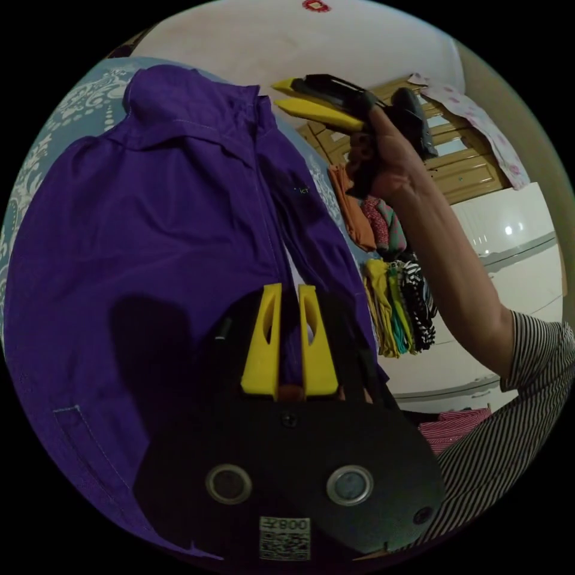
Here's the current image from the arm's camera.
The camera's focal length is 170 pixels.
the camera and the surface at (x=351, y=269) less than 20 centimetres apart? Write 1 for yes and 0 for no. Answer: 0
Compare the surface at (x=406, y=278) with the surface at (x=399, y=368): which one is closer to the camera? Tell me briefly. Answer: Going with the surface at (x=406, y=278).
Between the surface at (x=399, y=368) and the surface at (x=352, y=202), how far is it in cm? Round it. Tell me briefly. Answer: Just about 161 centimetres.
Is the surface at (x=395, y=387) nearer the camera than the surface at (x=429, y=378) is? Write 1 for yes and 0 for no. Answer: 0
